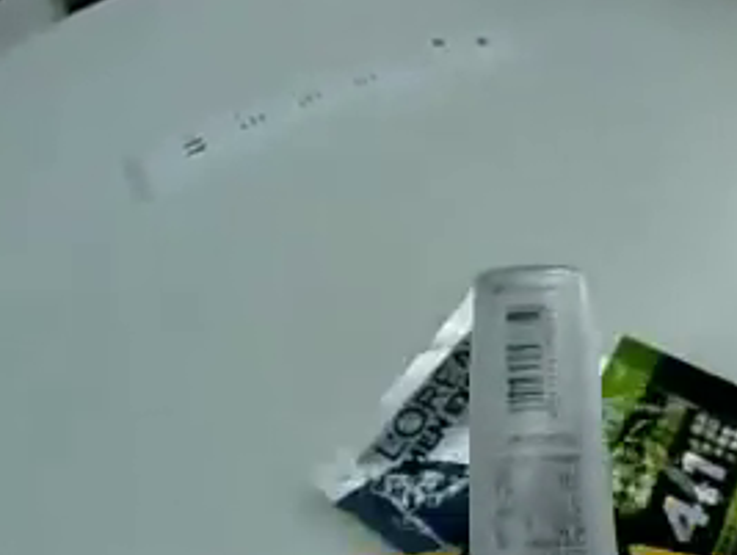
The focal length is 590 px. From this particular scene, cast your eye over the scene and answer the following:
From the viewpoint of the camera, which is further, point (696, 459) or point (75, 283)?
point (75, 283)

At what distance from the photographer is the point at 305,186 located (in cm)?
31.6

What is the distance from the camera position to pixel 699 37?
0.422 m

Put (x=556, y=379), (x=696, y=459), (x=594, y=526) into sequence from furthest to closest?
(x=696, y=459), (x=556, y=379), (x=594, y=526)

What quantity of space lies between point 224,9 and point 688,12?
48.0 cm

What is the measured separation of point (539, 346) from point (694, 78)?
1.168 feet

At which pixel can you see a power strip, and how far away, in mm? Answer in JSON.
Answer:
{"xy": [305, 109], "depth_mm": 379}

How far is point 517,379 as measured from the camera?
0.117 metres

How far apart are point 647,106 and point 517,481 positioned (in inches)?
12.53

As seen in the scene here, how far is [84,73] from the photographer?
0.519 m

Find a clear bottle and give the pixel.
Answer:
[536,454]

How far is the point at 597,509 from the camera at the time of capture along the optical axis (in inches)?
3.78

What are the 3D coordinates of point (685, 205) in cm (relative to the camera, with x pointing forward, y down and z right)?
(26.6, -3.9, 16.1)

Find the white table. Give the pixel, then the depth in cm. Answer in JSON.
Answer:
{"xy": [84, 343], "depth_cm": 25.9}

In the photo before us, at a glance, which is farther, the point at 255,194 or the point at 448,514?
the point at 255,194

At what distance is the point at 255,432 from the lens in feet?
0.701

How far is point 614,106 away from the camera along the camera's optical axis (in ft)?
1.123

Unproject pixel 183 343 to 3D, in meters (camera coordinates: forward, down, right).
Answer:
(0.249, 0.028, -0.083)

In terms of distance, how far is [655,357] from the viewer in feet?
0.670

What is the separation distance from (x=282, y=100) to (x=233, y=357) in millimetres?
216
